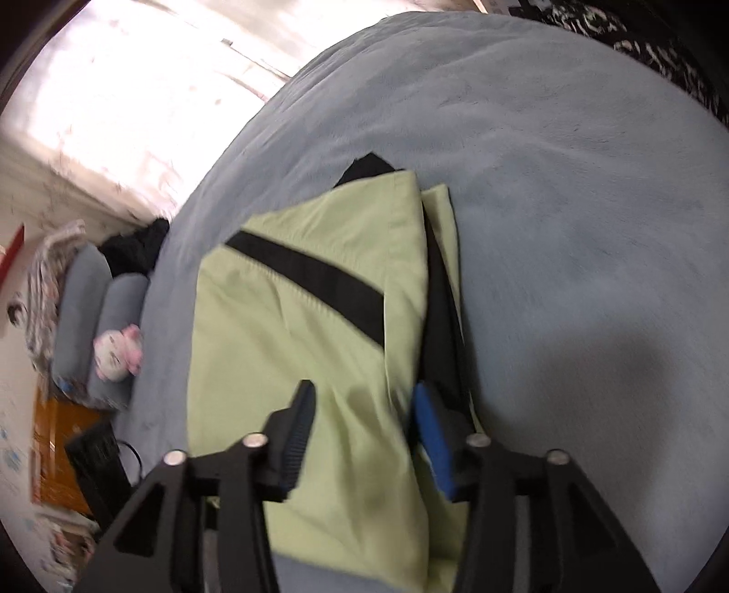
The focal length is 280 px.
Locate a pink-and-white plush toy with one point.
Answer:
[116, 351]

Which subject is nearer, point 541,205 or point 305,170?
point 541,205

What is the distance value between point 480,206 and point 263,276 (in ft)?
0.599

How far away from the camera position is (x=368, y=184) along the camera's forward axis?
205 mm

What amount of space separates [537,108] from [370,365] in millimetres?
250

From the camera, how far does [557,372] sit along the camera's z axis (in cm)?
11.1

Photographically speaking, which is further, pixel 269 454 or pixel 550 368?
pixel 550 368

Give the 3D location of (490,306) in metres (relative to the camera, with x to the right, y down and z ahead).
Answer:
(0.070, -0.004, 0.146)

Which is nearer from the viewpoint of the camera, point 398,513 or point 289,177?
point 398,513

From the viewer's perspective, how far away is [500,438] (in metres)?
0.118

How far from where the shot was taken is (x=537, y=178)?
0.146m

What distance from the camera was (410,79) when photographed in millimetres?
283

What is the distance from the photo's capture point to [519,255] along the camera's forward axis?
0.143m

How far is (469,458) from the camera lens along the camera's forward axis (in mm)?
72

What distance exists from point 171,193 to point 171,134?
32.0cm

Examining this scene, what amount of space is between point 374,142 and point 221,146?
3.682 feet

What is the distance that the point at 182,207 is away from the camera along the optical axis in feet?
3.417

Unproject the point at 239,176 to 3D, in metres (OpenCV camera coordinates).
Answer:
(-0.290, -0.316, 0.537)
